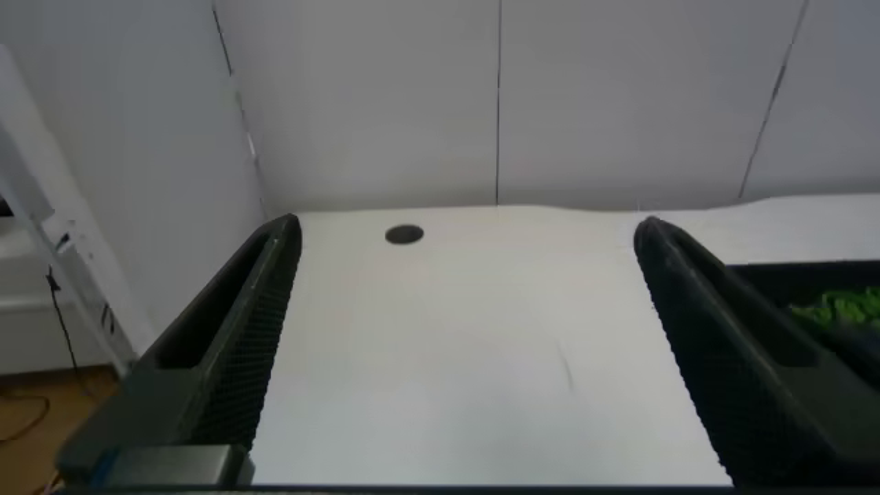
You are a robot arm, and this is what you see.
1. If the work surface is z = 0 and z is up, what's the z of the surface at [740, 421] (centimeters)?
Its height is 27.4 cm.
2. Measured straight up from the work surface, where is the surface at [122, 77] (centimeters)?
It's 28.0 cm up.
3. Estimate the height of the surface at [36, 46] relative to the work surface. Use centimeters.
It's 31.6 cm up.
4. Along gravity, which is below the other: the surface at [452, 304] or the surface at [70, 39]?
It's the surface at [452, 304].
